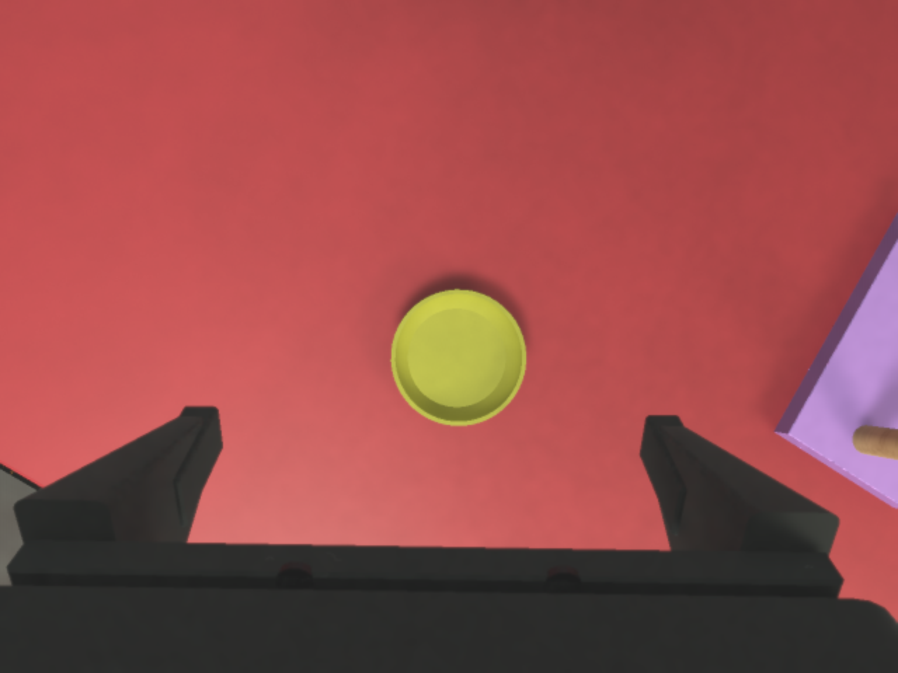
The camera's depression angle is 84 deg.
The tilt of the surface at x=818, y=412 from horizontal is 0 deg.
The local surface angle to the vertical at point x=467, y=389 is 90 deg.
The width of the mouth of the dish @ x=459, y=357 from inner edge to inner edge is 6 centimetres.
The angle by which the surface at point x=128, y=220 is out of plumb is 90 deg.
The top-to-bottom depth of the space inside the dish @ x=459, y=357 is 1 centimetre.
